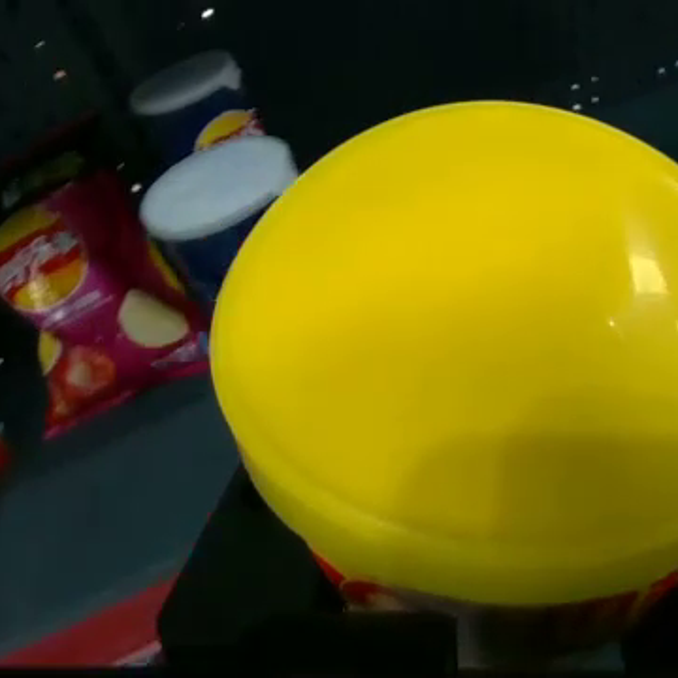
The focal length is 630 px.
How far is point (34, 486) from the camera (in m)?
0.478
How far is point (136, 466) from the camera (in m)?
0.462
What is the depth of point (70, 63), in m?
0.471
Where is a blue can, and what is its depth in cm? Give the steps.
Location: (194, 110)
Endpoints: (145, 124), (242, 89)
Size in the image = √((242 - 145)² + (124 - 89)²) = 103 px
Physical size ≈ 6.5 cm
Depth = focal length · physical size / size in the image = 630 · 6.5 / 103 = 39.8 cm
